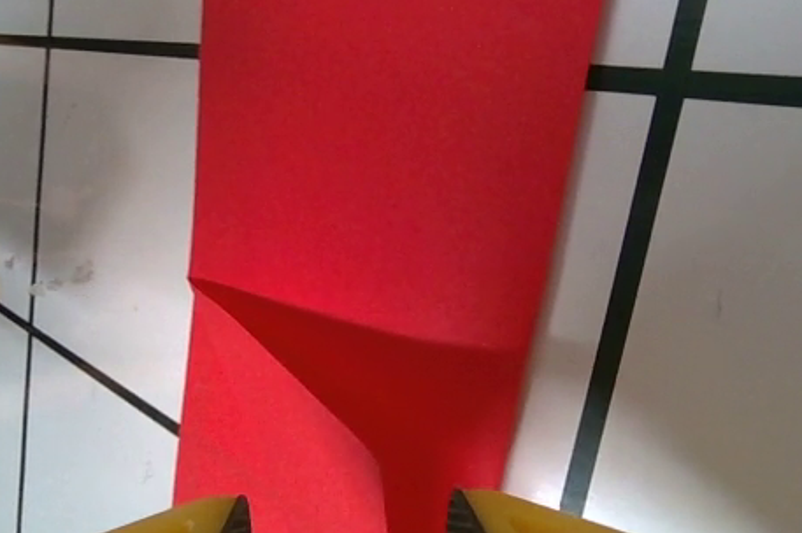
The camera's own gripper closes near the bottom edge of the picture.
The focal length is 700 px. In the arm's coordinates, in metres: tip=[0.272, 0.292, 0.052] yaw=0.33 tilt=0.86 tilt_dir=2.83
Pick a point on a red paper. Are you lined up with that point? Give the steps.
Red paper: pixel (402, 2)
Where the gripper would land, going straight down: (502, 467)
Error right in the image ~ -0.017 m
Error up in the image ~ 0.086 m
Image right, in the arm's axes = (cos(yaw), sin(yaw)) = (cos(0.33), sin(0.33)) = (0.946, 0.324)
Image up, in the arm's axes = (-sin(yaw), cos(yaw)) = (-0.324, 0.946)
Move = error right * image right + error up * image up = -0.017 * (0.946, 0.324) + 0.086 * (-0.324, 0.946) = (-0.044, 0.076) m
Goal = tip + move = (0.272, 0.292) + (-0.044, 0.076) = (0.228, 0.368) m
Distance to move = sqrt((-0.044)**2 + 0.076**2) = 0.088 m
Lined up (within 0.02 m)? 0.088 >= 0.02, so no
